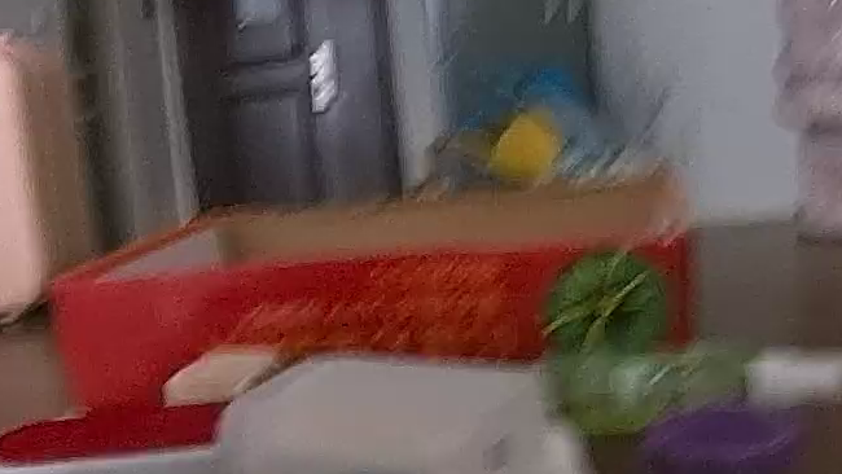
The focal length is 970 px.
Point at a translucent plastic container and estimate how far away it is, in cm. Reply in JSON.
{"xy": [406, 462], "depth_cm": 25.6}
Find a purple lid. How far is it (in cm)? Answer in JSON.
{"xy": [716, 456], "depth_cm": 31.0}
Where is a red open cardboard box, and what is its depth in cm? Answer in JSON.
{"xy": [380, 294], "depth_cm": 44.5}
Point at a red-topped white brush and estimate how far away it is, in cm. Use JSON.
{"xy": [108, 450], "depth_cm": 34.4}
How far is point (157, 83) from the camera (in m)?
4.455
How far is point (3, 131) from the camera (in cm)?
67.8
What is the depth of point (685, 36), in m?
2.055
